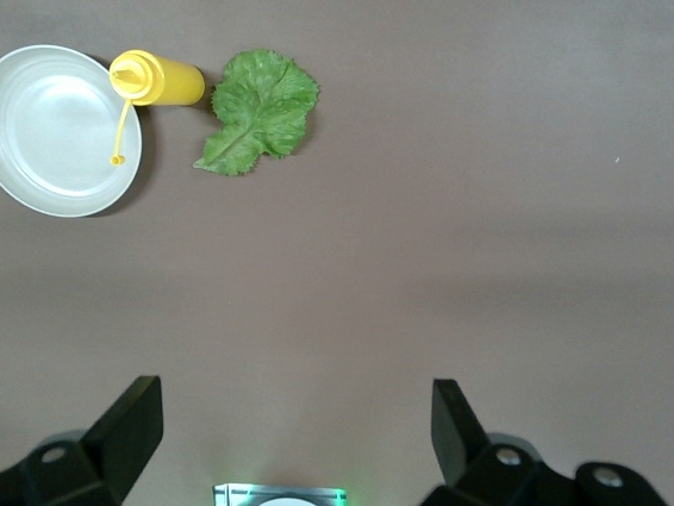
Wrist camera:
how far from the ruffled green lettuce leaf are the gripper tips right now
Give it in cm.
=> Approx. 42 centimeters.
